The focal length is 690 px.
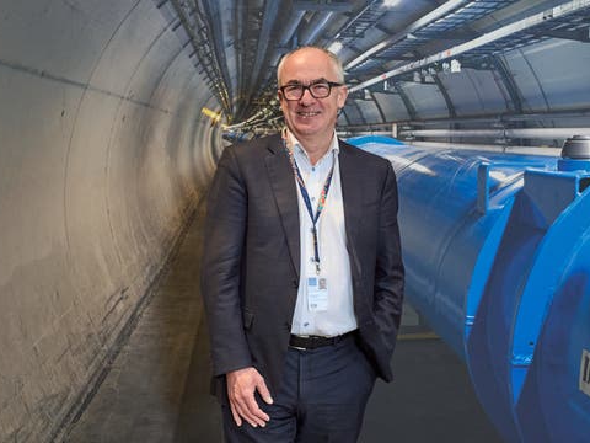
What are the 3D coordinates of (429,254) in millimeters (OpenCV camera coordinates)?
(606, 147, 3123)

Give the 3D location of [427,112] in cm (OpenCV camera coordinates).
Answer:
(305, -251, 1600)

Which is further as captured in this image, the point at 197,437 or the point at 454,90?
the point at 454,90

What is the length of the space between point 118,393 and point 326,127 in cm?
299

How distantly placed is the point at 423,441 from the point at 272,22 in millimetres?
6526

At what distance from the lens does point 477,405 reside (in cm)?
390

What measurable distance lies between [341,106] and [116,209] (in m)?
4.50

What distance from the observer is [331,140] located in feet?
6.61

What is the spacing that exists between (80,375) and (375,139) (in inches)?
144

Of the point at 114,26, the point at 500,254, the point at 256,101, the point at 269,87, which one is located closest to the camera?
the point at 500,254

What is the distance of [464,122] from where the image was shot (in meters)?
12.7

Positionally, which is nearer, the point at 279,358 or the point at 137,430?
the point at 279,358

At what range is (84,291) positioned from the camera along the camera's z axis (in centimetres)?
470

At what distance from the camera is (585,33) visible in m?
7.41

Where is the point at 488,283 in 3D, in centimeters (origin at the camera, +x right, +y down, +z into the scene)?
(67, 22, 242)

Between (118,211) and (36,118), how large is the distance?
2.74m

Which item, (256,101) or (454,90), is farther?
(256,101)

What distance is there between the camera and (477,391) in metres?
2.41

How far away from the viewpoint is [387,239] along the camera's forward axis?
209 cm

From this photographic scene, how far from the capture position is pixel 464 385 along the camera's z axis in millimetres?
4184

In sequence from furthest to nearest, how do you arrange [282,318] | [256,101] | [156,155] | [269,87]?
[256,101] → [269,87] → [156,155] → [282,318]

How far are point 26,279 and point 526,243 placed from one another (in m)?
2.54

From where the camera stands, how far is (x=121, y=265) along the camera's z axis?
19.3ft
